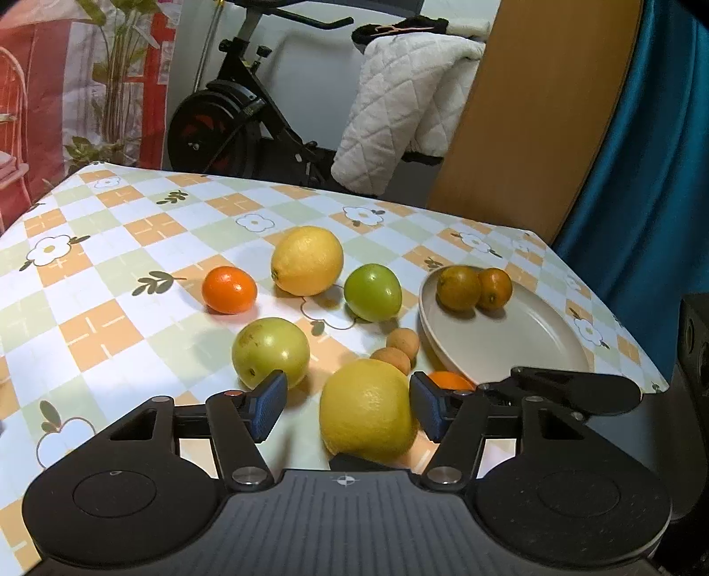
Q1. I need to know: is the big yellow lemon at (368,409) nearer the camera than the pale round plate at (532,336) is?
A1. Yes

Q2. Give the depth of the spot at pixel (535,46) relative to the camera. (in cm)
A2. 43.8 cm

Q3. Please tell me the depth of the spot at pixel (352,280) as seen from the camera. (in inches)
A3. 10.3 in

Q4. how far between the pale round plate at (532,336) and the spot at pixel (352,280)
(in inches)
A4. 8.2 in

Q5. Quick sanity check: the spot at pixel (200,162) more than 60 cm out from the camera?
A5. Yes

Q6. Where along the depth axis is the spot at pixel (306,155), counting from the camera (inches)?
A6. 34.1 in

